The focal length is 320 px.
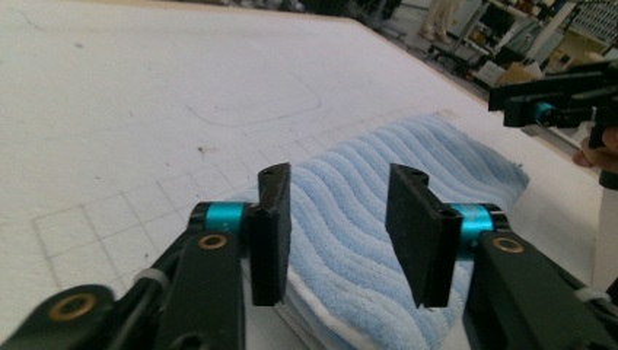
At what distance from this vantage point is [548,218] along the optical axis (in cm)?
32.3

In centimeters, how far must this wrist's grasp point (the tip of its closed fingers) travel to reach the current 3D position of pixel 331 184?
10.7

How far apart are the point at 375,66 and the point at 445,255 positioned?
46.3cm

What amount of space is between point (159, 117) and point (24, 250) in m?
0.12

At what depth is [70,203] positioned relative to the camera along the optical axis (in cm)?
16.1

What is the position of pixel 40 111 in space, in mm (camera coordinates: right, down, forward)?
(-170, -40, 198)

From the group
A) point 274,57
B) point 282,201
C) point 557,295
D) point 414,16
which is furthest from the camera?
point 414,16

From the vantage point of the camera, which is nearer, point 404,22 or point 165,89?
point 165,89

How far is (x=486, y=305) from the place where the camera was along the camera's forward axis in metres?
0.07

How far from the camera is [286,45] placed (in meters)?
0.42

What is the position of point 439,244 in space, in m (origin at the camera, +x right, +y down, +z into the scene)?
(0.031, 0.017, 0.075)

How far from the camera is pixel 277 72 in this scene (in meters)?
0.36

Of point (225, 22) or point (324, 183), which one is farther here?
point (225, 22)

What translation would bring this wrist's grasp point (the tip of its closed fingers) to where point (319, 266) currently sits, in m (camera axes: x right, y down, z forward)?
(-0.004, 0.042, 0.059)

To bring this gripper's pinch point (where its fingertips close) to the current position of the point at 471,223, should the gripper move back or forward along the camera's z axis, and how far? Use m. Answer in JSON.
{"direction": "back", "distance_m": 0.035}

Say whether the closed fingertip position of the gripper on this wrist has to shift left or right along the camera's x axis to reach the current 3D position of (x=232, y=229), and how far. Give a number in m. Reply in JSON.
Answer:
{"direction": "left", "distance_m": 0.029}

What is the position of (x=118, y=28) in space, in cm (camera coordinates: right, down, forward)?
(-18.7, -14.4, 30.8)

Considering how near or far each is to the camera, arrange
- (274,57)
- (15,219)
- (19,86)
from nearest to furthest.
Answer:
(15,219) < (19,86) < (274,57)

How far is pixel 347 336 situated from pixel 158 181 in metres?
0.14

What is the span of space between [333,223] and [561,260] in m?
0.23

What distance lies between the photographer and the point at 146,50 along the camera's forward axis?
296mm

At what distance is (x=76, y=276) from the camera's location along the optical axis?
0.14m

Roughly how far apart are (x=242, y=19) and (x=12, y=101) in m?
0.31

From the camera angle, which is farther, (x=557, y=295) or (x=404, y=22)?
(x=404, y=22)

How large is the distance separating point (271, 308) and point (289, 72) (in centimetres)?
28.2

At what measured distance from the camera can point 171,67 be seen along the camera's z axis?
0.29 m

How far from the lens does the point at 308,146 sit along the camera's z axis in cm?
27.0
